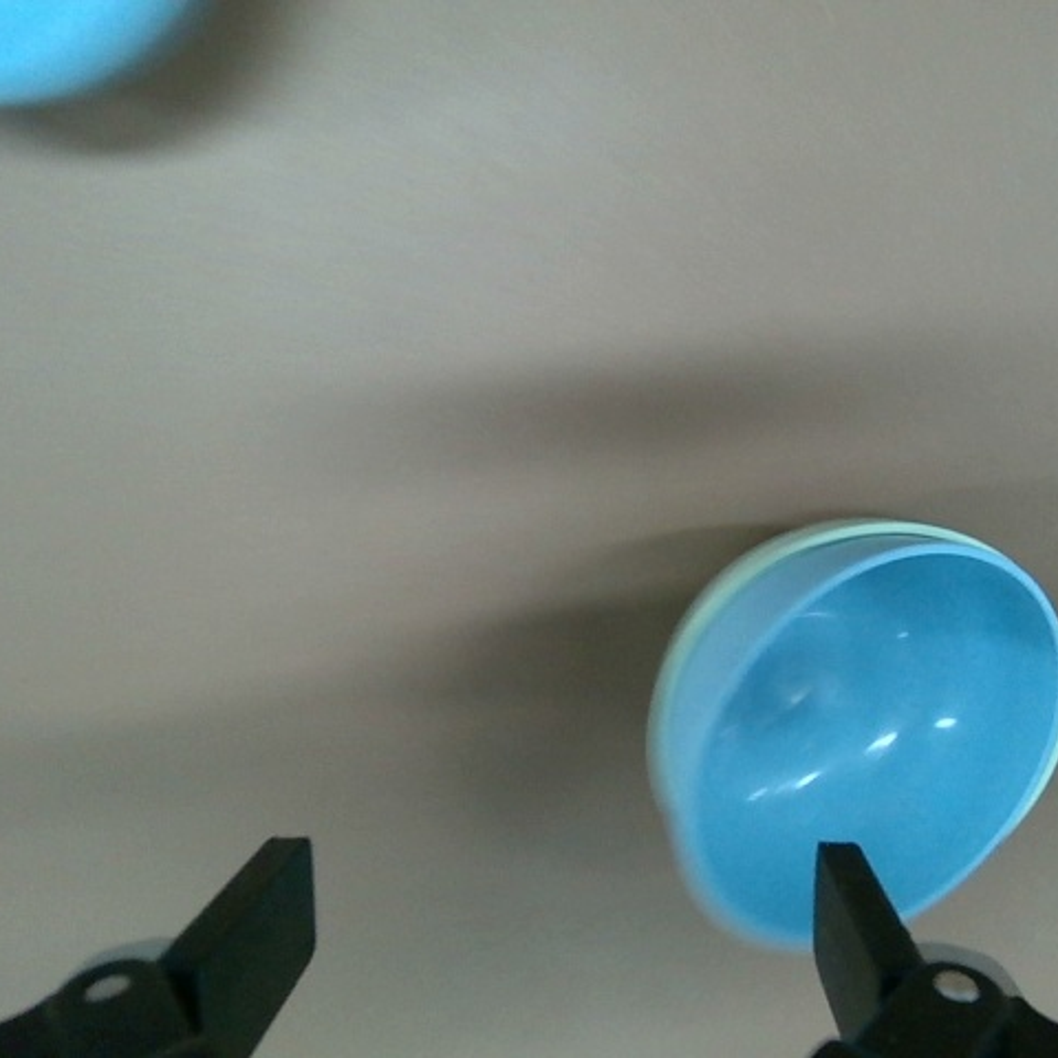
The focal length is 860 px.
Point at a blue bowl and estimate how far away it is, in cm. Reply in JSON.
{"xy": [862, 688], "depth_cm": 31.3}
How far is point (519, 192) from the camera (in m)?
0.269
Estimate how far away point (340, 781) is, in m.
0.325
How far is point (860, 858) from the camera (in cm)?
14.0
